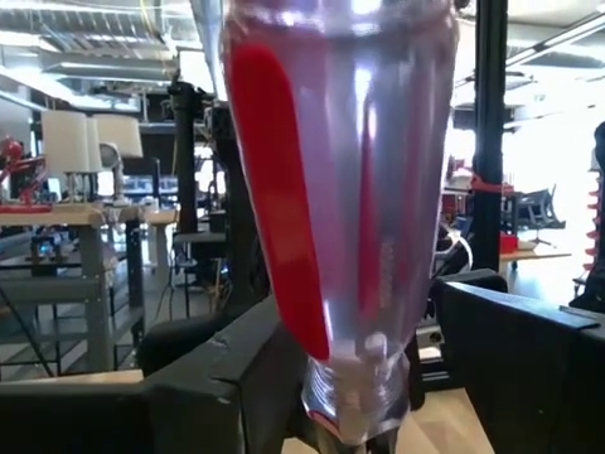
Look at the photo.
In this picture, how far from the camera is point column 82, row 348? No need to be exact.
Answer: roughly 2.4 m
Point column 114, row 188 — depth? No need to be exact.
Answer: roughly 2.3 m
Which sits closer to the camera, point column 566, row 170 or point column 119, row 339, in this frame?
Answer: point column 119, row 339
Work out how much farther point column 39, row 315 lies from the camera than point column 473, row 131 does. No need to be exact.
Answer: roughly 1.6 m
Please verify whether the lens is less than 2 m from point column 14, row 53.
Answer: no
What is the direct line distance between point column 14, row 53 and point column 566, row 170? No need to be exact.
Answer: roughly 5.9 m
